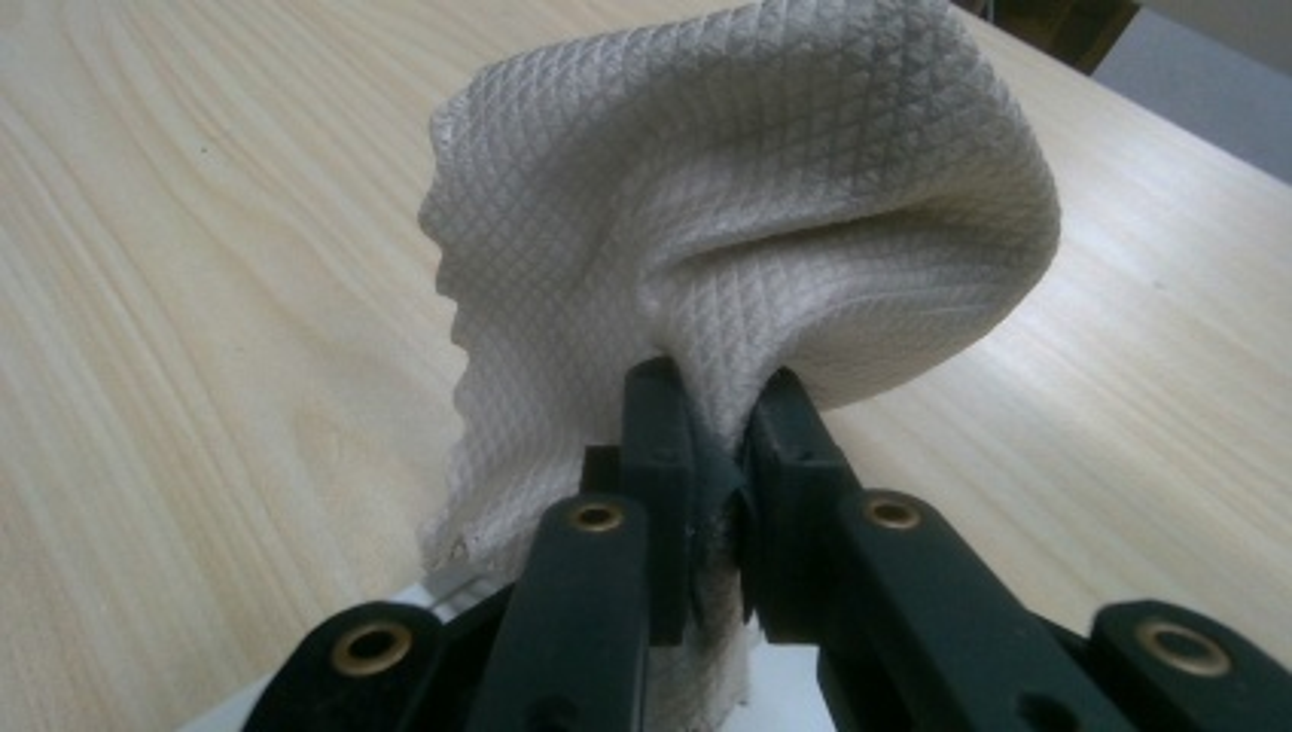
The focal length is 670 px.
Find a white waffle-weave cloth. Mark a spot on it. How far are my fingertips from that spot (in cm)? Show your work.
Where the fingertips would meet: at (697, 405), depth ≈ 11.2 cm
White waffle-weave cloth: at (763, 196), depth ≈ 8.6 cm
Ahead = object depth - fingertip depth = 8.6 - 11.2 = -2.6 cm
Right of the fingertips ≈ 0.7 cm
Down from the fingertips ≈ -2.9 cm
Distance = √(ahead² + right² + down²) = √((-2.6)² + 0.7² + (-2.9)²) = 4.0 cm
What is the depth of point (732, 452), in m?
0.09
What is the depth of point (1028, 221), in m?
0.09
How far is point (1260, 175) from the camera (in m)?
0.28
